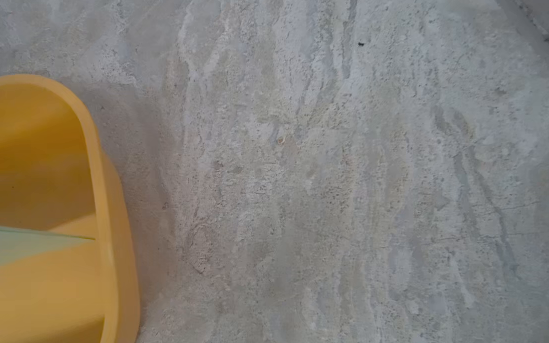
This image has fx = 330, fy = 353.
Not the pixel distance, the real one: how far is the point at (527, 293) from the point at (114, 2)?
33.3 cm

Not the pixel distance, the real one: how far is the point at (164, 132) from the point at (251, 187)?
7.2 cm

Not the pixel distance, the real one: how far is the point at (298, 271) from the point at (60, 68)?
22.4 cm

